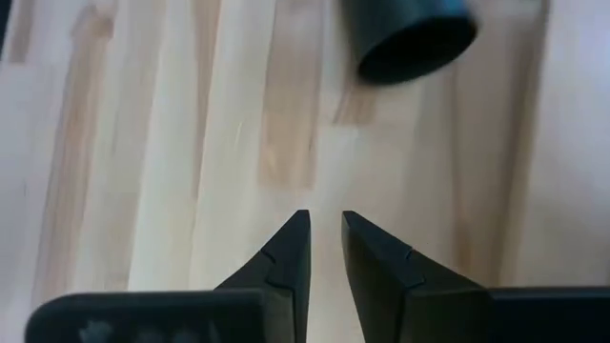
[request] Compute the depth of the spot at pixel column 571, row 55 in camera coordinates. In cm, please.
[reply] 18 cm.
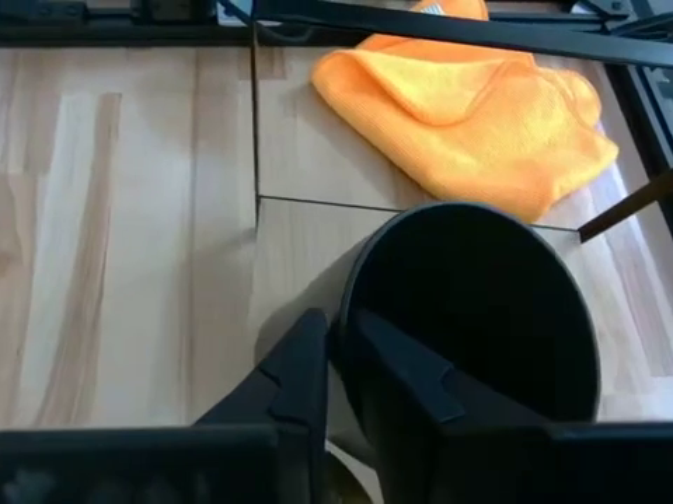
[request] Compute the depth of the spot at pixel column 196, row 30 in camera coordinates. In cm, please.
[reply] 35 cm.
